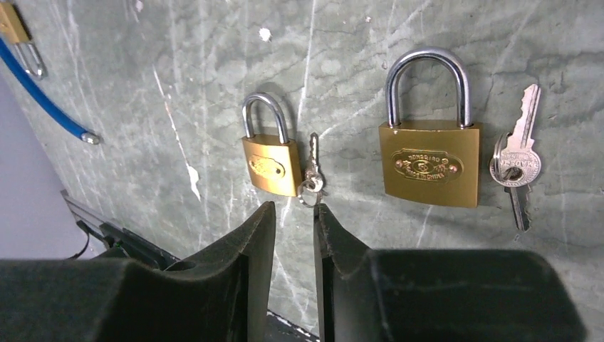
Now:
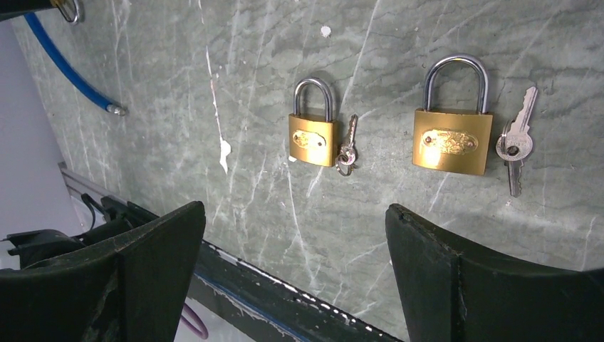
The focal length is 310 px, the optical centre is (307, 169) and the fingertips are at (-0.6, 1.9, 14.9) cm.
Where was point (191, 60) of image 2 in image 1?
[142, 82]
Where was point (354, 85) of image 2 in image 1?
[307, 98]
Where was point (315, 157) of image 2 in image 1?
[276, 187]
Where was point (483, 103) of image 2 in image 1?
[464, 113]
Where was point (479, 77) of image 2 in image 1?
[456, 77]
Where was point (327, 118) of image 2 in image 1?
[282, 140]
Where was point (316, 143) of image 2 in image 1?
[274, 171]
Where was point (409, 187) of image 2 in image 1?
[389, 217]
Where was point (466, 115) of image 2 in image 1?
[443, 130]
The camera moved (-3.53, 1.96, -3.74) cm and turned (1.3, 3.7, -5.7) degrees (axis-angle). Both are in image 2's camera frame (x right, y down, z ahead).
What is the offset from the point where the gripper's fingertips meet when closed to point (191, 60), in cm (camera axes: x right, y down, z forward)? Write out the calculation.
Match in image 1: (142, 82)
Lens distortion: small
With the camera's turn undone = (142, 82) rotated by (-1.3, -3.7, 5.7) degrees = (126, 69)
Shift in x = 126 - 191 = -65 px
Pixels from centre = 126 - 307 = -181 px
Depth = (focal length * move right - pixels from centre * move ahead) / shift = (310 * (-3.53) - (-181) * (-3.74)) / (-65) = (-1094.3 - 676.94) / (-65) = -1771.24 / (-65) = 27.2 cm
Right of the camera = (x - centre x) * depth / focal length = (191 - 307) * 27.2 / 310 = -10.2 cm
Down from the camera = (y - centre y) * depth / focal length = (60 - 169) * 27.2 / 310 = -9.6 cm
From the fingertips = (right, down, depth) - fingertips = (-10.2, -9.6, 27.2) - (-0.6, 1.9, 14.9) = (-9.6, -11.5, 12.3) cm
Between the fingers? no
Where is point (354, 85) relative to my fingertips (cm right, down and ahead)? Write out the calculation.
Match in image 1: (307, 98)
Lens distortion: small
With the camera's turn undone = (307, 98) rotated by (-1.3, -3.7, 5.7) degrees = (294, 105)
Shift in x = 294 - 354 = -60 px
Pixels from centre = 294 - 307 = -13 px
Depth = (focal length * move right - pixels from centre * move ahead) / shift = (310 * (-3.53) - (-13) * (-3.74)) / (-60) = (-1094.3 - 48.62) / (-60) = -1142.92 / (-60) = 19.0 cm
Right of the camera = (x - centre x) * depth / focal length = (354 - 307) * 19.0 / 310 = 2.9 cm
Down from the camera = (y - centre y) * depth / focal length = (85 - 169) * 19.0 / 310 = -5.1 cm
From the fingertips = (right, down, depth) - fingertips = (2.9, -5.1, 19.0) - (-0.6, 1.9, 14.9) = (3.5, -7.0, 4.1) cm
Between the fingers? no
